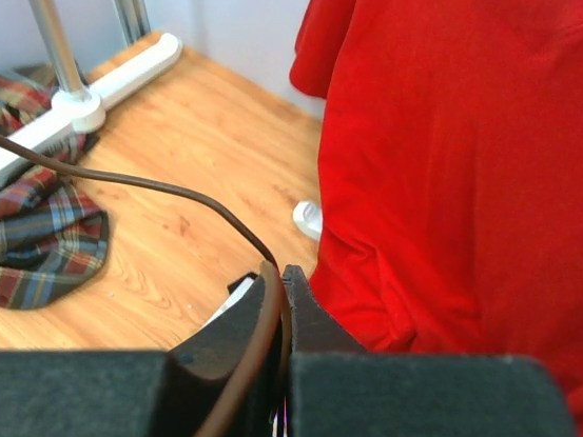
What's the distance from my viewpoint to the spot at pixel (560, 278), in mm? About 237 millimeters.
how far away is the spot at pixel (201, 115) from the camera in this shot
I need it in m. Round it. Its depth is about 0.62 meters.
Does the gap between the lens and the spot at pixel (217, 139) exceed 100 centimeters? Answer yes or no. No
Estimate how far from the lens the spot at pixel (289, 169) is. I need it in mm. Somewhere near 576 millimeters.
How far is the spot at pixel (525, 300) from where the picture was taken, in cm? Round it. Around 28 centimeters.
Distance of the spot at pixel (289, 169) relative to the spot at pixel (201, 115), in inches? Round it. Best guess: 6 inches.
